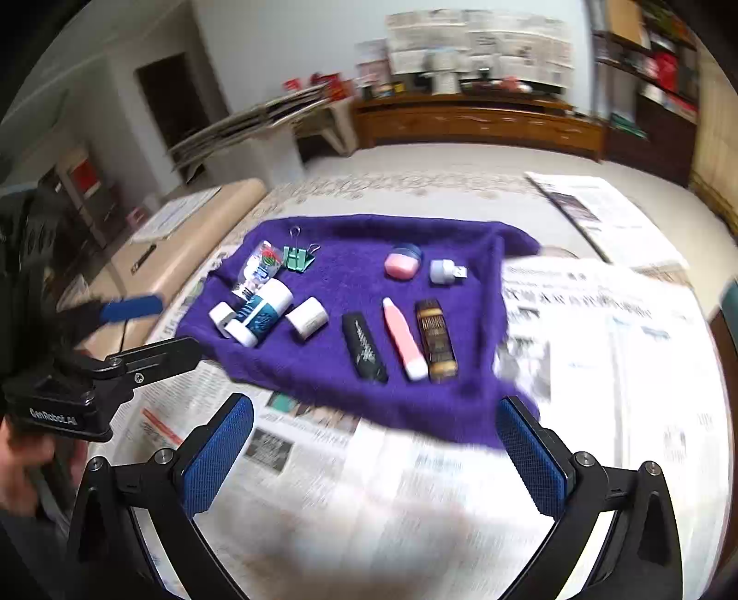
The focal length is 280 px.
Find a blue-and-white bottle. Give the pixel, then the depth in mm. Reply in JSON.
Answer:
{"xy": [261, 319], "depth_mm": 267}

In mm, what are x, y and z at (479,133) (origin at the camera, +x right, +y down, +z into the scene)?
(715, -1245, 1559)

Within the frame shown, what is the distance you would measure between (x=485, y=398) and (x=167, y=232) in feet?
2.137

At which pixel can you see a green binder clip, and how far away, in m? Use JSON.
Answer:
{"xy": [299, 256], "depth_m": 0.339}

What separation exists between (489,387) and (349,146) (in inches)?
83.24

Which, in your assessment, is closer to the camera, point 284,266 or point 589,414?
point 589,414

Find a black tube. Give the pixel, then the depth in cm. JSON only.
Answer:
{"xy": [365, 347], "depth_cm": 23.8}

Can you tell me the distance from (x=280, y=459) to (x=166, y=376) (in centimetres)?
13.1

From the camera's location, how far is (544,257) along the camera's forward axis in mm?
285

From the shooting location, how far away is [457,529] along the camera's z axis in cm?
14.6

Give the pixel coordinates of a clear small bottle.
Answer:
(258, 273)

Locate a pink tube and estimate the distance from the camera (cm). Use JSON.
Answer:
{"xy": [405, 339], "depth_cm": 23.5}

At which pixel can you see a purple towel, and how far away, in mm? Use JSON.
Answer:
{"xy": [351, 277], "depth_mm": 315}

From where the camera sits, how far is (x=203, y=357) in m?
0.290

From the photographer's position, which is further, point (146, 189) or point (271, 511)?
point (146, 189)

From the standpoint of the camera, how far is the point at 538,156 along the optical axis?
1414 mm

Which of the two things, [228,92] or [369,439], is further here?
[228,92]

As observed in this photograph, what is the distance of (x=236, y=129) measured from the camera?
1061 mm

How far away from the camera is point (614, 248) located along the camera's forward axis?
0.873 ft

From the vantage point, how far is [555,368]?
203mm

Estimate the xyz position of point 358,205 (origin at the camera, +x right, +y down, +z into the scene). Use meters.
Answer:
(-0.026, -0.178, 0.437)

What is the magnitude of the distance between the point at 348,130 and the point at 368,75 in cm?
59.9

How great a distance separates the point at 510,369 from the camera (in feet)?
0.702
